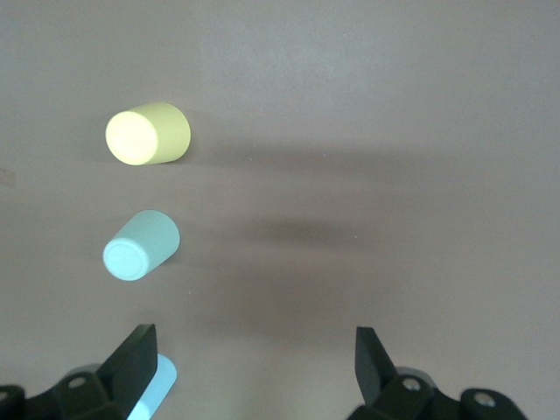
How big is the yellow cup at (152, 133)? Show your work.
Real size: about 10.0 cm
Endpoints: (107, 141), (189, 127)
Apparent size = sqrt((189 - 107)^2 + (141 - 127)^2) = 83 px
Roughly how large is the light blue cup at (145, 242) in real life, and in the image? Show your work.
Real size: about 10.2 cm
Endpoints: (113, 275), (170, 218)
Apparent size = sqrt((170 - 113)^2 + (275 - 218)^2) = 81 px
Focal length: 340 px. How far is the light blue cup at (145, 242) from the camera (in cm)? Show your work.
Depth = focal length * real size / apparent size = 340 * 10.2 / 81 = 42.8 cm
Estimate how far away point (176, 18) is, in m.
0.392
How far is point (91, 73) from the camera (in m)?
0.417
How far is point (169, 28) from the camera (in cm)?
39.5
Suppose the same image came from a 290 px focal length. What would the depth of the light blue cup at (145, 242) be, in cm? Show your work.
Depth = focal length * real size / apparent size = 290 * 10.2 / 81 = 36.5 cm
